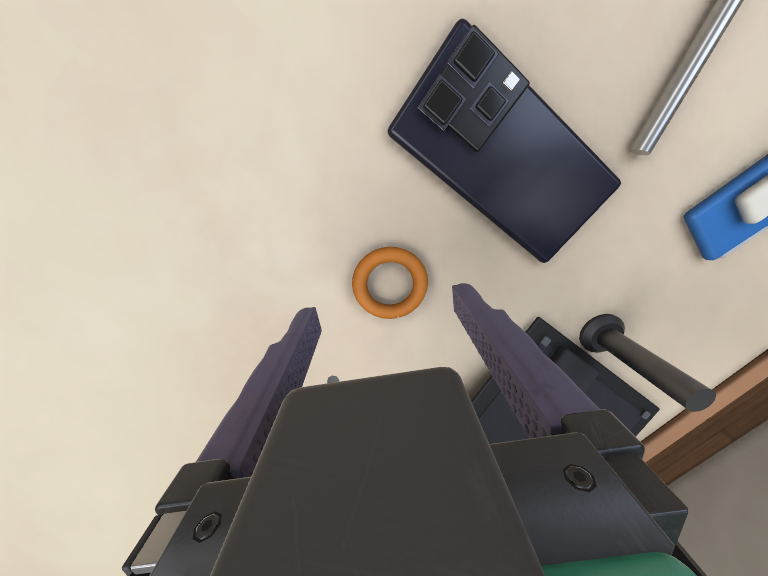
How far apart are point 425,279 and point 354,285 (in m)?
0.055

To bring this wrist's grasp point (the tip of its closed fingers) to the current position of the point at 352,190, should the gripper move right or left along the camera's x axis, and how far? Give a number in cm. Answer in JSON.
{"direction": "left", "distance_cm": 2.3}

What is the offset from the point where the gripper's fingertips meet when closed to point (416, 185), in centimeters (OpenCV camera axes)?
(2.2, -8.5, 3.1)

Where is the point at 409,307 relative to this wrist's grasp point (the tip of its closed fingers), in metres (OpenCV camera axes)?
(0.019, 0.003, 0.053)

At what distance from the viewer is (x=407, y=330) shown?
0.794 ft

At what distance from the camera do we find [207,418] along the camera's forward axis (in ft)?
0.886

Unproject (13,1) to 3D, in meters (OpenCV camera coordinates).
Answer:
(-0.209, -0.161, 0.158)

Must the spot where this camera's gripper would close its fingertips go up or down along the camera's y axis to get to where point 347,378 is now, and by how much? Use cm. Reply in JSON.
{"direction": "down", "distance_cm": 7.1}

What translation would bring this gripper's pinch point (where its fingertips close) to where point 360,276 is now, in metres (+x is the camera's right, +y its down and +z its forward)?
(-0.018, -0.021, 0.043)

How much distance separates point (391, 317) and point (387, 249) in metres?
0.055

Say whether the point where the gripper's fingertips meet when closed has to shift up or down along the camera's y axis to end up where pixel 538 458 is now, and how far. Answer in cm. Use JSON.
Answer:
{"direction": "down", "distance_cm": 2.0}

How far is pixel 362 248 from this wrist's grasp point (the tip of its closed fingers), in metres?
0.065

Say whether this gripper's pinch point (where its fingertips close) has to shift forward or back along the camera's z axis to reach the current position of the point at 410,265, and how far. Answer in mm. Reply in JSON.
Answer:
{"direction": "forward", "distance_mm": 41}

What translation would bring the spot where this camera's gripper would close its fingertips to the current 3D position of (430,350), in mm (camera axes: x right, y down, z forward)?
(41, 44, 82)

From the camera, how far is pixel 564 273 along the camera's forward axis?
22.8 centimetres

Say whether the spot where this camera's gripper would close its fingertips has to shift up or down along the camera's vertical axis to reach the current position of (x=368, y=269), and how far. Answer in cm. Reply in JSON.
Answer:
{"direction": "up", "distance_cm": 2.6}

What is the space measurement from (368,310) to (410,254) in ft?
0.181

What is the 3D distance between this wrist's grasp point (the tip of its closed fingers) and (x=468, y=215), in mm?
99

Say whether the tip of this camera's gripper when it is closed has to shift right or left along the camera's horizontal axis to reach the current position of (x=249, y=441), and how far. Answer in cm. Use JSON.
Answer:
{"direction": "left", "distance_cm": 4.0}

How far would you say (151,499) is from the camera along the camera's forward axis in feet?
1.012
